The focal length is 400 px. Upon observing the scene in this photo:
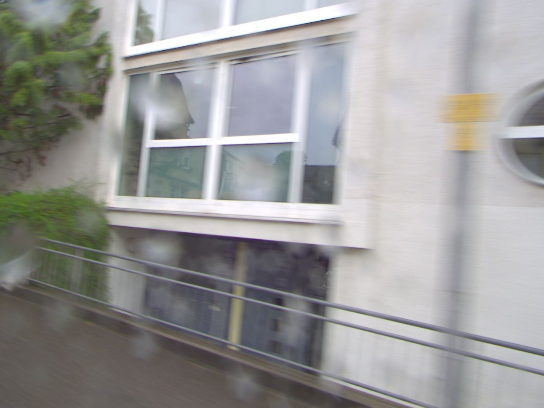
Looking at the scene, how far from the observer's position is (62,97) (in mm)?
7037

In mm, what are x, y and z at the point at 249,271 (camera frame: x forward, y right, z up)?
(7080, -414, -1157)

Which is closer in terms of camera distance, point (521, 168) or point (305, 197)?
point (521, 168)

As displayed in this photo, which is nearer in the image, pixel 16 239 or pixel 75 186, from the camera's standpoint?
pixel 16 239

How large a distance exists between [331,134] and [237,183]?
1.61m

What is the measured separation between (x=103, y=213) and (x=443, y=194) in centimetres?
556

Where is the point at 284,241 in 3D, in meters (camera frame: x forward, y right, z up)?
(5.68, 0.17, -0.51)

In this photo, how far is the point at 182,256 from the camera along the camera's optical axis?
9249 millimetres

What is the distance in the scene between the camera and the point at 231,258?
8843 mm

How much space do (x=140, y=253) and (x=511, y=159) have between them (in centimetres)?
630

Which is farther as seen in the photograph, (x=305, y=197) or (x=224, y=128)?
(x=224, y=128)

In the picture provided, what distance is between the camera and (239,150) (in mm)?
6253

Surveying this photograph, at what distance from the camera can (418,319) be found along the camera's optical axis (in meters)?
5.05

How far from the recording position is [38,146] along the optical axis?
7.59 m

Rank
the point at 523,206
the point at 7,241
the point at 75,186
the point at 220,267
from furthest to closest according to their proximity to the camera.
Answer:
the point at 220,267 → the point at 75,186 → the point at 7,241 → the point at 523,206

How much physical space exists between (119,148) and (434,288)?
5.70 metres

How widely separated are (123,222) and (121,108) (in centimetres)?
209

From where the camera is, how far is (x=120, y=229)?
7.31 metres

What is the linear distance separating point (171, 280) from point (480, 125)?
6.18 metres

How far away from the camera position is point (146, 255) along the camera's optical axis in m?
7.99

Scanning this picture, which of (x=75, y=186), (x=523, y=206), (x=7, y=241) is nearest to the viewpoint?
(x=523, y=206)

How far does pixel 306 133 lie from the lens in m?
5.93

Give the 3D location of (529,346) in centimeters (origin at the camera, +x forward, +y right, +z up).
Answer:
(461, 279, -151)
